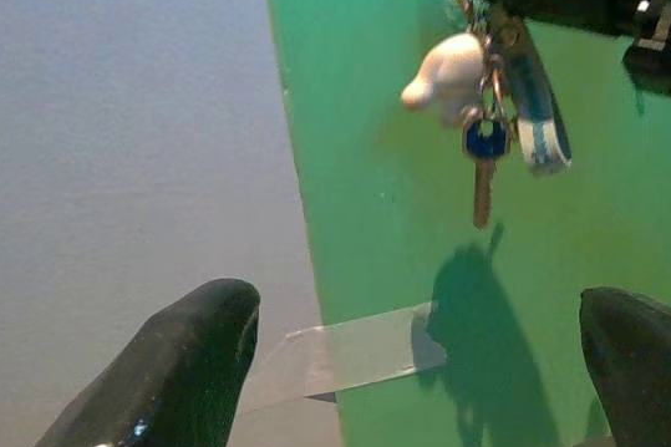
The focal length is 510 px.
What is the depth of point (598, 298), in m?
0.096
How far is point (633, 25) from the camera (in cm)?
16.2
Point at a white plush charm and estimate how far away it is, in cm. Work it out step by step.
Position in the image: (450, 76)
Edge pixels: (423, 60), (480, 97)
Apparent size = sqrt((480 - 423)^2 + (97 - 60)^2) = 68 px
Physical size ≈ 3.0 cm
Distance = focal length * physical size / apparent size = 510 * 3.0 / 68 = 22.5 cm
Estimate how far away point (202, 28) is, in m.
0.246
